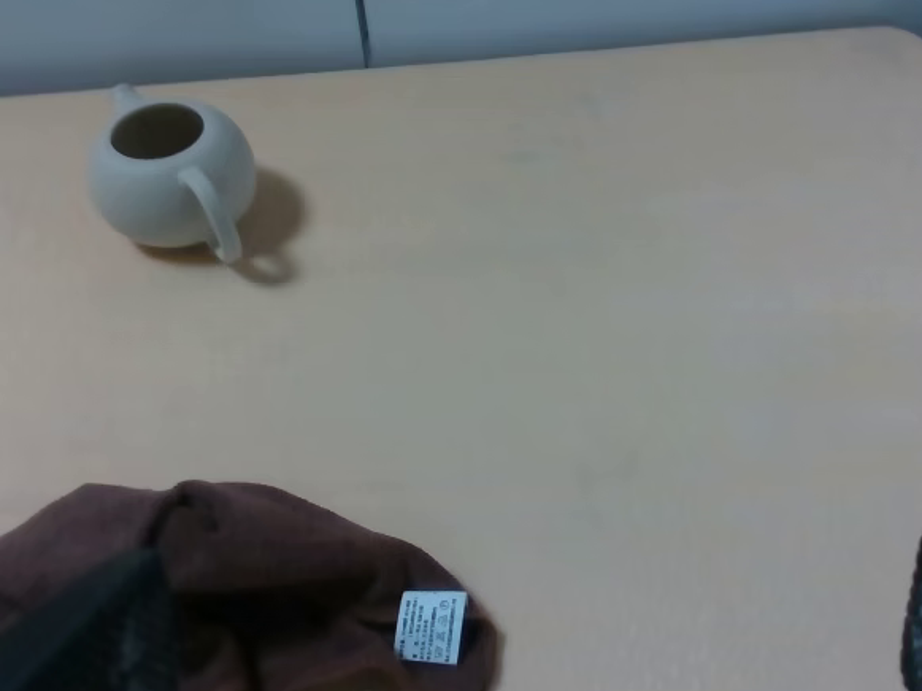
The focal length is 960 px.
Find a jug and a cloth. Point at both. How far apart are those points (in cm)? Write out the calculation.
Jug: pixel (167, 169), depth ≈ 49.6 cm
Cloth: pixel (262, 599), depth ≈ 37.1 cm
Difference across the image ≈ 20.5 cm
Depth difference = 49.6 − 37.1 = 12.5 cm
Total distance = √(difference across the image² + depth difference²) = √(20.5² + 12.5²) = 24.0 cm
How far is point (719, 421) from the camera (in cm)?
46.1
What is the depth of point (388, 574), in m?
0.380
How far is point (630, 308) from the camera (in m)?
0.510
